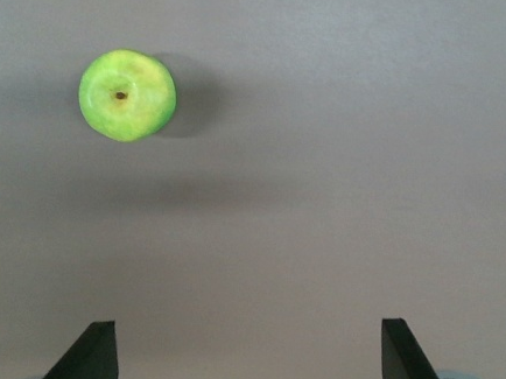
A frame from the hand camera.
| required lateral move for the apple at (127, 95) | left |
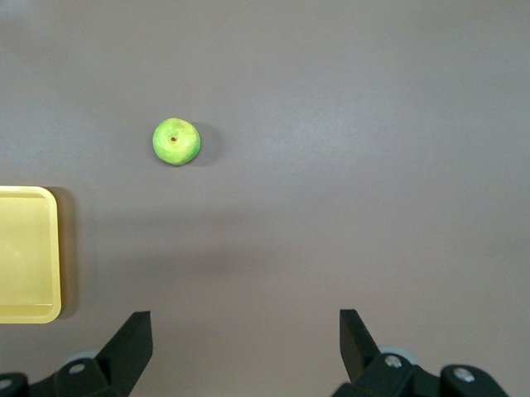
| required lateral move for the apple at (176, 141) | left |
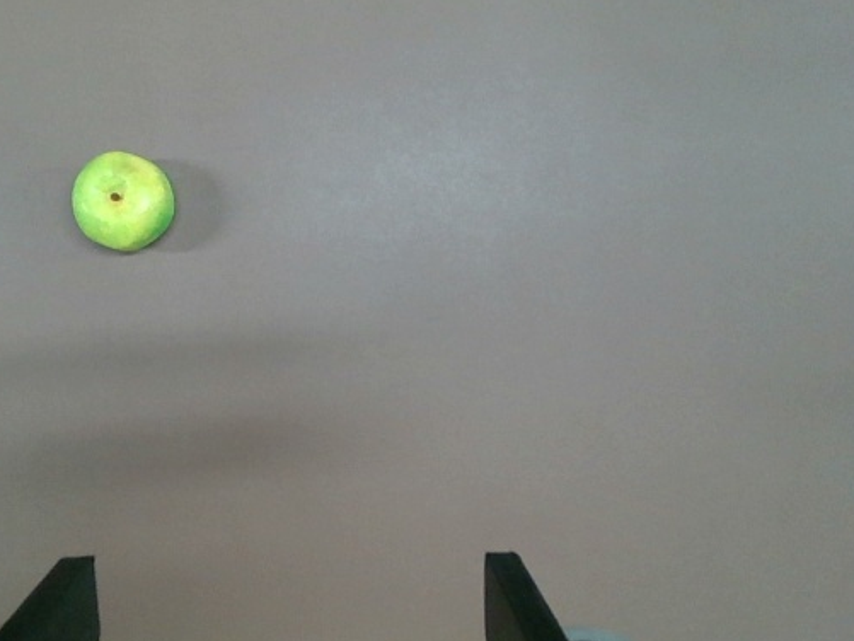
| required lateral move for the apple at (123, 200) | left |
